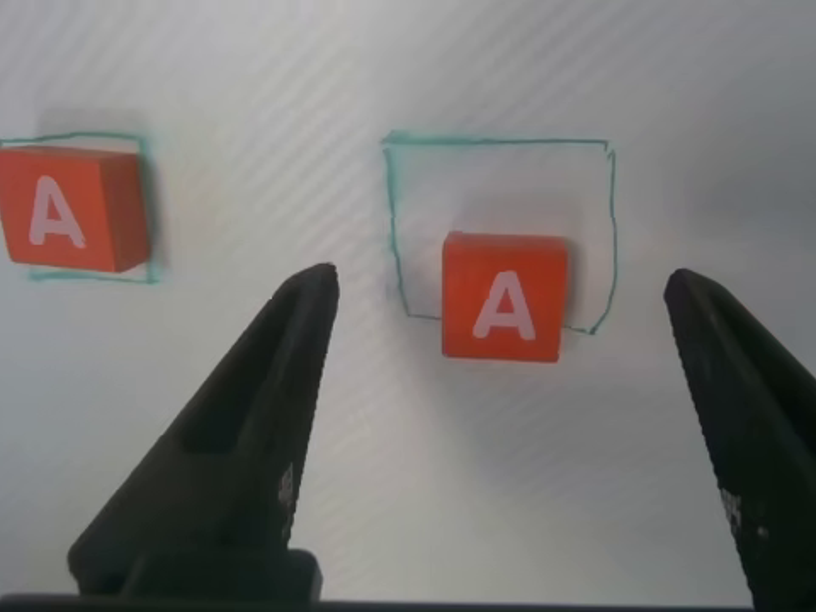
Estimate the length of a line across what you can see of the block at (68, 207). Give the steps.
Real span ≈ 3.0 cm
Endpoints: (68, 148), (68, 267)
Span in pixels = 267 - 148 = 119 px
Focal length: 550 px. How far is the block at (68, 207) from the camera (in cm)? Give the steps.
Depth = focal length * real span / span in pixels = 550 * 3.0 / 119 = 13.9 cm
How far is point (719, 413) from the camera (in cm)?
10.2
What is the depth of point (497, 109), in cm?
13.4
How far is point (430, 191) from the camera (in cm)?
14.2
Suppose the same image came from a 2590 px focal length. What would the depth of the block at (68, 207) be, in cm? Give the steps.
Depth = focal length * real span / span in pixels = 2590 * 3.0 / 119 = 65.3 cm
